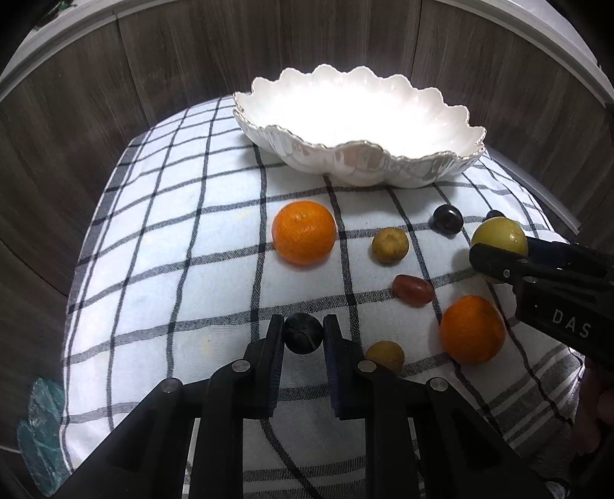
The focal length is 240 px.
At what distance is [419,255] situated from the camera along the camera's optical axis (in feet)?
0.56

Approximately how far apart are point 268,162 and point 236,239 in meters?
0.10

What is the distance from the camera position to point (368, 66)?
443 millimetres

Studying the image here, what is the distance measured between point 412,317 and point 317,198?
0.419 feet

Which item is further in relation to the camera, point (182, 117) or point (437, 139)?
point (182, 117)

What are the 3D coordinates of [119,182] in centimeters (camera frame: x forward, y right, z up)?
(23.3, -24.5, 9.2)

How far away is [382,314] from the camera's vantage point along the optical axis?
0.14 metres

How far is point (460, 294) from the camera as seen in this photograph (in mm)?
150

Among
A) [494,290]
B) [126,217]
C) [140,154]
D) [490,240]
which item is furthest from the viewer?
[140,154]

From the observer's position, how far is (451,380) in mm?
114

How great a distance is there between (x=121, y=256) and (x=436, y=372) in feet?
0.88

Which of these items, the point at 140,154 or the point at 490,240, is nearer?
the point at 490,240

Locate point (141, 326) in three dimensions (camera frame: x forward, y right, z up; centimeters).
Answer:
(13.6, -12.1, -5.4)

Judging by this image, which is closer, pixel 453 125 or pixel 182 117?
pixel 453 125

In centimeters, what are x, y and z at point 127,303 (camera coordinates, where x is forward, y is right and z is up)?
(14.5, -14.2, -4.1)

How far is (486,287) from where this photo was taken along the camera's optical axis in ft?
0.50

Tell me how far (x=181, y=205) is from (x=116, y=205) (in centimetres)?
10.1

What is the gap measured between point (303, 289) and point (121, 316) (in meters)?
0.15

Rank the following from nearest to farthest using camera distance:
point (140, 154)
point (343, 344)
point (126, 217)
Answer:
point (343, 344) < point (126, 217) < point (140, 154)

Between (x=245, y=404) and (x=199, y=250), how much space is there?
0.14 meters

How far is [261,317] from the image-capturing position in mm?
145

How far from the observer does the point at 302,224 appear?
148 mm

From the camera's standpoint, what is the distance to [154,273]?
6.37 inches
